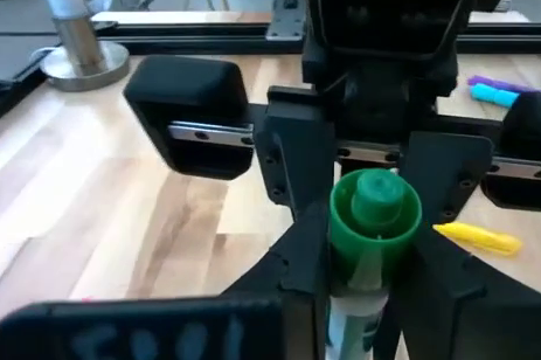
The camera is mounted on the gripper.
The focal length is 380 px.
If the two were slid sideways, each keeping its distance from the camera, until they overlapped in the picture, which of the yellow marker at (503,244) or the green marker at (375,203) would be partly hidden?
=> The yellow marker
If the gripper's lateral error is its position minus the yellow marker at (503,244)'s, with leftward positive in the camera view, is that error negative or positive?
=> Positive
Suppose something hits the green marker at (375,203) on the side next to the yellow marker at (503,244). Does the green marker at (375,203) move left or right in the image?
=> Left
